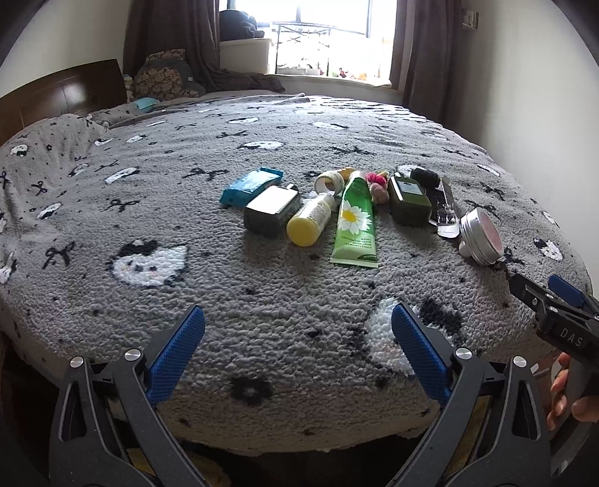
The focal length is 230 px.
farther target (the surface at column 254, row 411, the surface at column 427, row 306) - The surface at column 427, row 306.
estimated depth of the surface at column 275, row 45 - 128.3 centimetres.
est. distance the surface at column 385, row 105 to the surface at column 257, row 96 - 73.8 centimetres.
